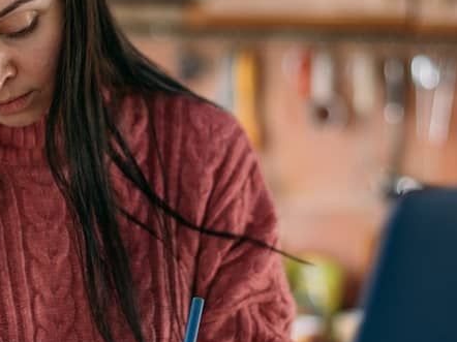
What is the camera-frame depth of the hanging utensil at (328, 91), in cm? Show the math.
Edge pixels: (318, 49), (331, 125)
True size across the view ≈ 19.3 cm
Size in the image = sqrt((331 - 318)^2 + (125 - 49)^2) = 77 px
Focal length ≈ 1120 px
Distance = focal length * true size / size in the image = 1120 * 19.3 / 77 = 280.7 cm
